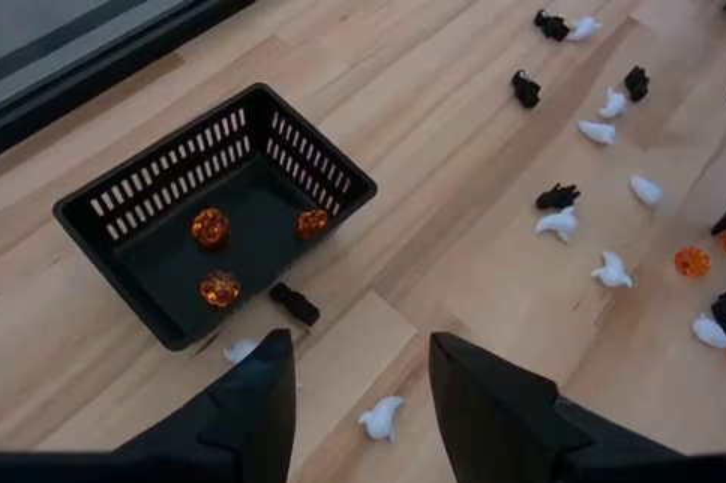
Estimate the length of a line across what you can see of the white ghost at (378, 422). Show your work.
Actual size ≈ 2.5 cm
Edge pixels: (374, 439), (385, 398)
Size in the image = √((385 − 374)² + (439 − 398)²) = 42 px
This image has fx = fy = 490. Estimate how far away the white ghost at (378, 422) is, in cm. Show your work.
Distance = focal length × actual size ÷ size in the image = 490 × 2.5 ÷ 42 = 29.2 cm
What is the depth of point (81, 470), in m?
0.034
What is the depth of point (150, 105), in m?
0.372
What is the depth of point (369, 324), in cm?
32.1
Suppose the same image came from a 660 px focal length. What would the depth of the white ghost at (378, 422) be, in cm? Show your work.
Distance = focal length × actual size ÷ size in the image = 660 × 2.5 ÷ 42 = 39.3 cm
